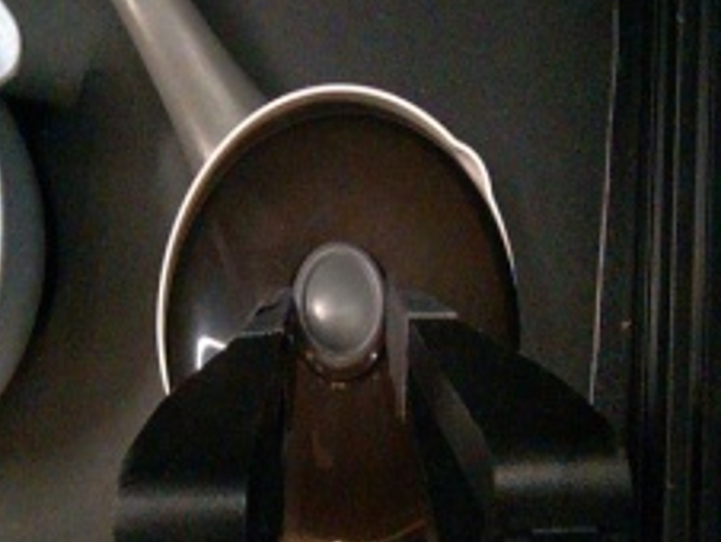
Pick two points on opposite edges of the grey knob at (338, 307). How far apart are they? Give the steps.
Actual size: about 2.3 cm
Opposite edges: (295, 307), (384, 307)
Size in pixels = 384 - 295 = 89 px
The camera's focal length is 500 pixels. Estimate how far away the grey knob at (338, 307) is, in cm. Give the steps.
Depth = focal length * actual size / size in pixels = 500 * 2.3 / 89 = 12.9 cm
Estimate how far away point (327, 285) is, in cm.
13.1
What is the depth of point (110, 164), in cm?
22.3
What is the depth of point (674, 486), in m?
0.189
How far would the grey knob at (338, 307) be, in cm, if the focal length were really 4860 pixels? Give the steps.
Depth = focal length * actual size / size in pixels = 4860 * 2.3 / 89 = 125.6 cm
